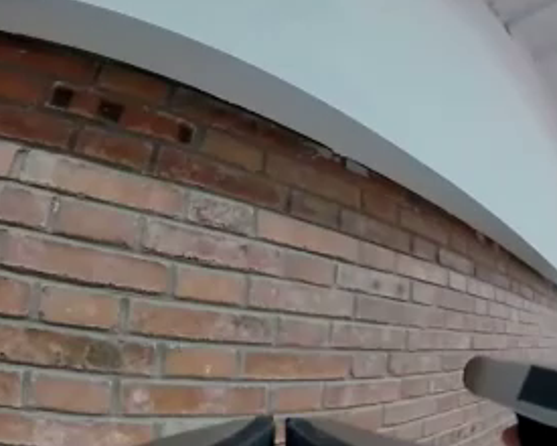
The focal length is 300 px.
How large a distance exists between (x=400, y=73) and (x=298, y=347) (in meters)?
0.58

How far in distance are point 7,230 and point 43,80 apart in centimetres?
23.2

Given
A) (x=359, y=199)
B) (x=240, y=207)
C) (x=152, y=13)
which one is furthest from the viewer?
(x=359, y=199)

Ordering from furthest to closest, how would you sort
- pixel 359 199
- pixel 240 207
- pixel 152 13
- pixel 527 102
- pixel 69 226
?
pixel 527 102
pixel 359 199
pixel 240 207
pixel 69 226
pixel 152 13

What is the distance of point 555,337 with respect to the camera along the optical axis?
1.46 m

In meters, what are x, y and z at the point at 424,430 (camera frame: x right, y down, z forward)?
(0.394, 0.541, 0.651)

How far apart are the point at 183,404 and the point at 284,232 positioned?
0.33 meters

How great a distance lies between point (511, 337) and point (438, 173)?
944mm

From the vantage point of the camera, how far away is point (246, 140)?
0.54m

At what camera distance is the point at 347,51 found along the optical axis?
515 mm

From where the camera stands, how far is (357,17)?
1.848ft

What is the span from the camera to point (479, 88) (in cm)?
86.5

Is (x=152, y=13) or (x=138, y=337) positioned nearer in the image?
(x=152, y=13)

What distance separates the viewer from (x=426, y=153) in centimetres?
58.5

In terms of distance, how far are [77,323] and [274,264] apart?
0.32 metres

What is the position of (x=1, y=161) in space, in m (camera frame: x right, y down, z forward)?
(-0.377, -0.097, 0.337)

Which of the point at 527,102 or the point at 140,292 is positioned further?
the point at 527,102

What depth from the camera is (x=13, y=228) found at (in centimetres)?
33.1

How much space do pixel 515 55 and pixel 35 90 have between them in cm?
212.4

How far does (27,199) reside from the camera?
347 mm

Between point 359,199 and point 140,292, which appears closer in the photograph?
point 140,292

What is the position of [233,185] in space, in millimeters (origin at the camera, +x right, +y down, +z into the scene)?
(-74, -63, 512)

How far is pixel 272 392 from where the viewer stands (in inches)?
18.28
